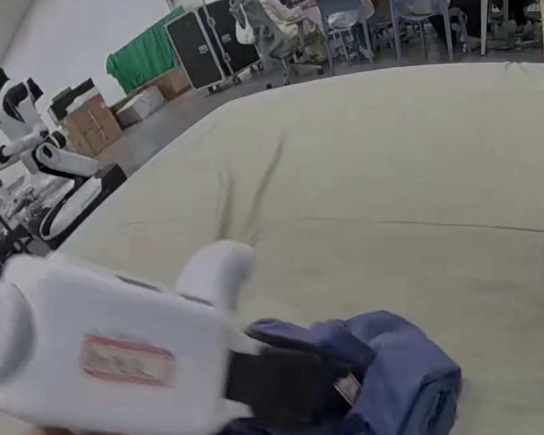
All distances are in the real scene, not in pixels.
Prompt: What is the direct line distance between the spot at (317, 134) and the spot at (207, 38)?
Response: Approx. 4.9 metres.

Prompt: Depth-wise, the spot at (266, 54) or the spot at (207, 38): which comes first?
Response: The spot at (266, 54).

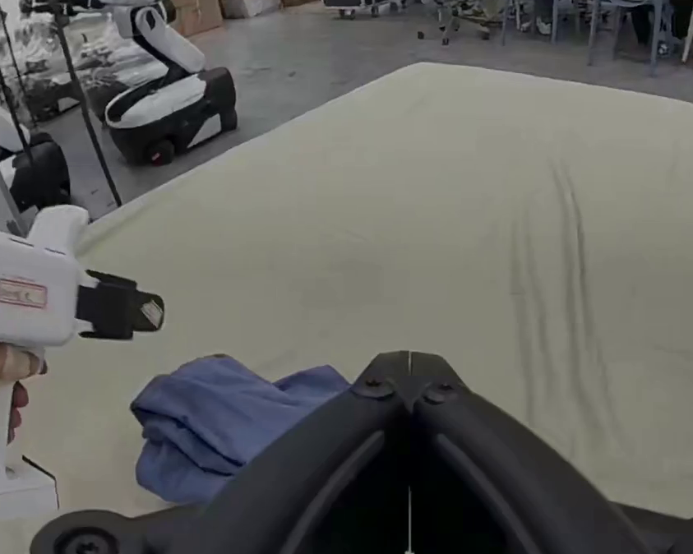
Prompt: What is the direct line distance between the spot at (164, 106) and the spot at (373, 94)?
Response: Approx. 1.4 metres.

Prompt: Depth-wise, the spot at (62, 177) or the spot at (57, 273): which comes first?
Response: The spot at (57, 273).

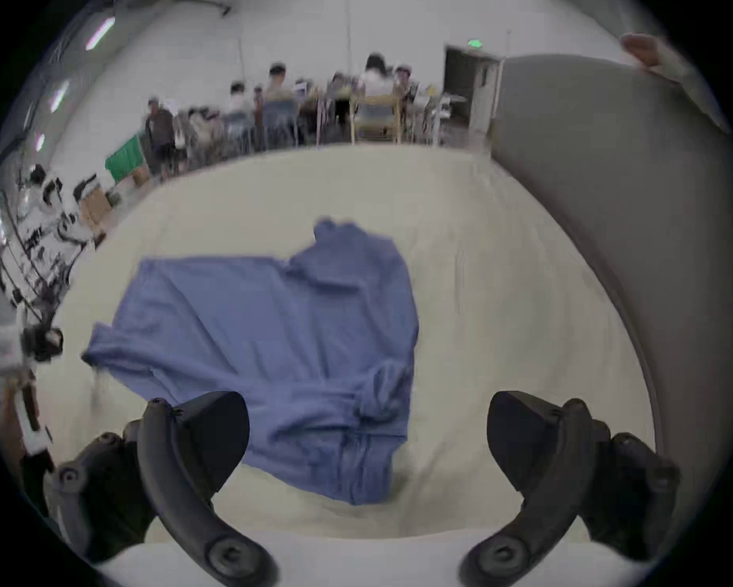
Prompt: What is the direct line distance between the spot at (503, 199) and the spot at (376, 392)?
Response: Approx. 0.6 metres.

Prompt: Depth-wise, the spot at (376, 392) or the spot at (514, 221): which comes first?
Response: The spot at (376, 392).

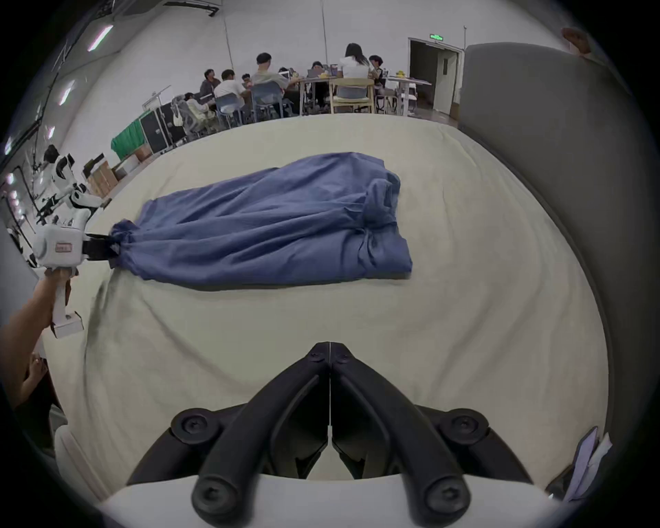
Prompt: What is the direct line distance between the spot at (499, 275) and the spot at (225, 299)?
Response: Approx. 0.4 metres.

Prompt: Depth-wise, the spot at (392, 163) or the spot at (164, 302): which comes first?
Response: The spot at (164, 302).

